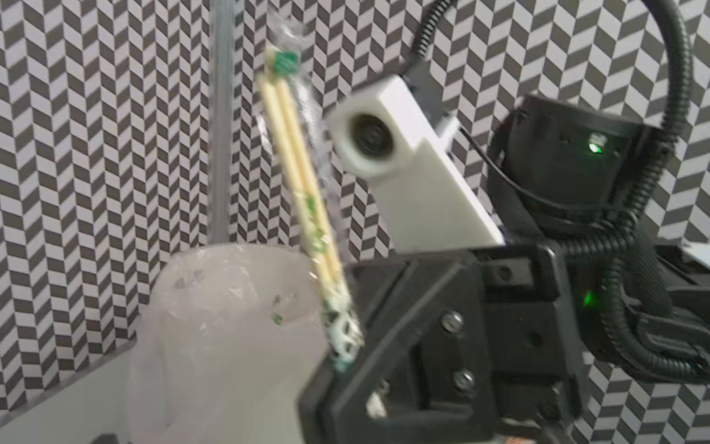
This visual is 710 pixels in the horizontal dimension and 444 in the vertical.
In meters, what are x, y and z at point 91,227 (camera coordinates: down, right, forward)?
(0.009, -0.392, 0.662)

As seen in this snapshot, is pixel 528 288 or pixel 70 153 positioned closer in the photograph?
pixel 528 288

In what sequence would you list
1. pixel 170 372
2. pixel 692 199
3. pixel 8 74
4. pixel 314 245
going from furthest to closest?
pixel 692 199, pixel 8 74, pixel 170 372, pixel 314 245

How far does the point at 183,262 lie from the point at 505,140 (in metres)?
0.402

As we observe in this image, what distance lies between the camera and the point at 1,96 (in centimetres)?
50.0

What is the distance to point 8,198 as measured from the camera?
54.2 cm

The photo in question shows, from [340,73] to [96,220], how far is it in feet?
1.397

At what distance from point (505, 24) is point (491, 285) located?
0.492 metres

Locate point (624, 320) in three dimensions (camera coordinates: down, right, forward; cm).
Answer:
(4.1, 12.4, 24.1)

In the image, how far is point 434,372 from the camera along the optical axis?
19.2cm

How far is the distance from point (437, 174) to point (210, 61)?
695mm

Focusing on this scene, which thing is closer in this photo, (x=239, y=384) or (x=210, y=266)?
(x=239, y=384)

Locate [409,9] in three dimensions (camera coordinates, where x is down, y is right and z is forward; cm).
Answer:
(-27.7, 7.6, 64.3)

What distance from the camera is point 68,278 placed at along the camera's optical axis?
2.134ft

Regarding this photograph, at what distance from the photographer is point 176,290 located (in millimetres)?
505

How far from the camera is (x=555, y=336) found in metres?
0.188

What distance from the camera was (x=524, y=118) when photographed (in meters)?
0.250

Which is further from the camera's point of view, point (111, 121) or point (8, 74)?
point (111, 121)

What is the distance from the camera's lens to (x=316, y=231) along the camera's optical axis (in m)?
0.146

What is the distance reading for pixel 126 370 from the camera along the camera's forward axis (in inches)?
28.19

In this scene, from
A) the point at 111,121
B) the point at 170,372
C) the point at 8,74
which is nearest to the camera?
the point at 170,372

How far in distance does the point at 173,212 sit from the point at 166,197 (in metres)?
0.033

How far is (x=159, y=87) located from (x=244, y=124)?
16.8 cm
